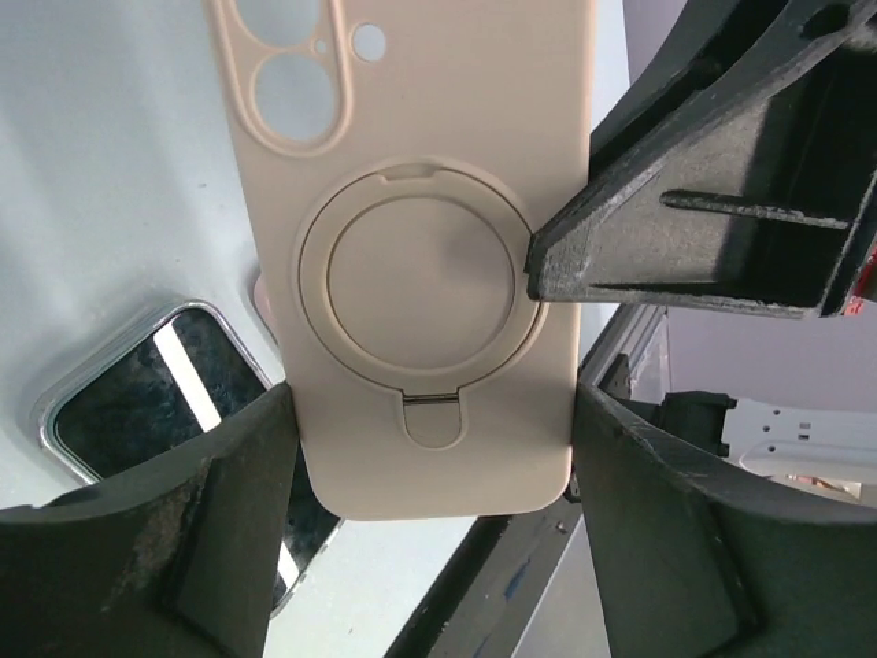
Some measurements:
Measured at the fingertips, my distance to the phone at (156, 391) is twelve centimetres.
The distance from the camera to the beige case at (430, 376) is thirteen centimetres.
